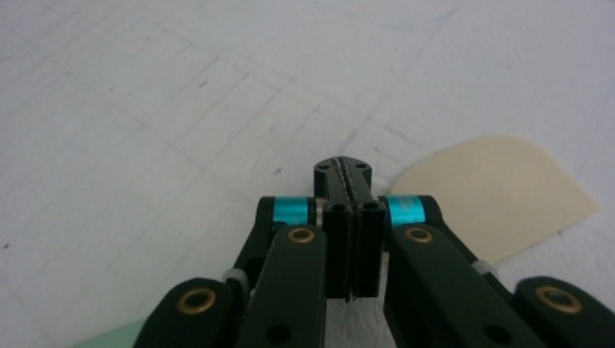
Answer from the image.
### Is the gap between the camera and the cream blade at (492, 195) smaller than 0.2 m?
yep

### How far off is the spot at (176, 229) from whoever took this picture (m)?
It's about 0.111 m away.

### Is the spot at (68, 21) in excess of 0.11 m from the lens?
yep

### What's the distance from my viewpoint to the spot at (77, 19) (m)?
Somewhere near 0.175 m.

